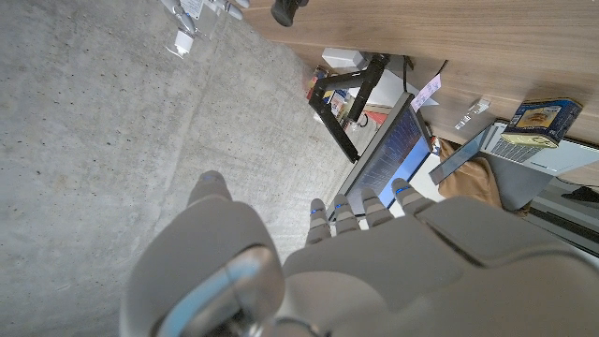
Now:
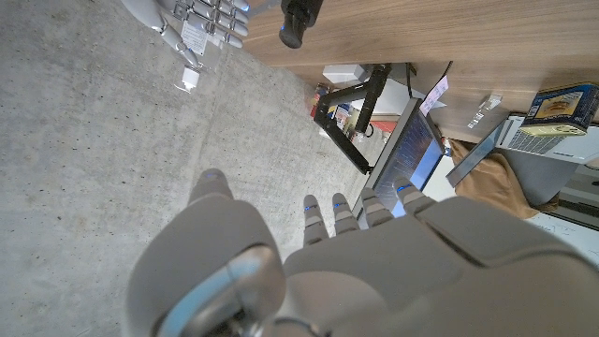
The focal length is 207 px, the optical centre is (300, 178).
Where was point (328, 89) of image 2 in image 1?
[327, 73]
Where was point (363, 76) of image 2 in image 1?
[362, 64]
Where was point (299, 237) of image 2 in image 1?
[285, 217]
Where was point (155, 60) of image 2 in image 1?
[148, 17]
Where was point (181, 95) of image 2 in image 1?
[173, 60]
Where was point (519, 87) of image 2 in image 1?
[507, 95]
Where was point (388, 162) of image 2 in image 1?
[375, 153]
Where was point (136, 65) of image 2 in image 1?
[126, 20]
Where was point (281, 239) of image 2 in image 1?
[266, 217]
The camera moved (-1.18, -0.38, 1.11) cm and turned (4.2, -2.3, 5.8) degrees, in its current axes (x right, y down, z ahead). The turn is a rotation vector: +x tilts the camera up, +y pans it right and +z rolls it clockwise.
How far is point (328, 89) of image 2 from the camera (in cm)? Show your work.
Same point in image 1: (327, 73)
Lens distortion: small, but non-square pixels can throw off triangulation
Estimated depth ≈ 103.1 cm
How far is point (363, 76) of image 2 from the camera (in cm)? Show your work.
Same point in image 1: (362, 64)
Lens distortion: small, but non-square pixels can throw off triangulation
Estimated depth ≈ 68.0 cm
